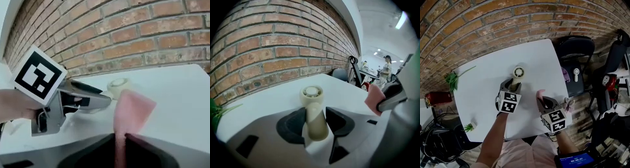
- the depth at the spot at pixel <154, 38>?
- 12.2in
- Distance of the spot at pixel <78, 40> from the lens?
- 18.7in
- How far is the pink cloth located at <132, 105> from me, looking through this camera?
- 4.4in
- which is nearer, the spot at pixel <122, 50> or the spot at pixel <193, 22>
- the spot at pixel <193, 22>
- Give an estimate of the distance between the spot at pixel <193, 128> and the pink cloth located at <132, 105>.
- 4.6in
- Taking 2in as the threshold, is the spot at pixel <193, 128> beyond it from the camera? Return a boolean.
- true
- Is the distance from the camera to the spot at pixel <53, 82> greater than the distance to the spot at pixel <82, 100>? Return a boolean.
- false
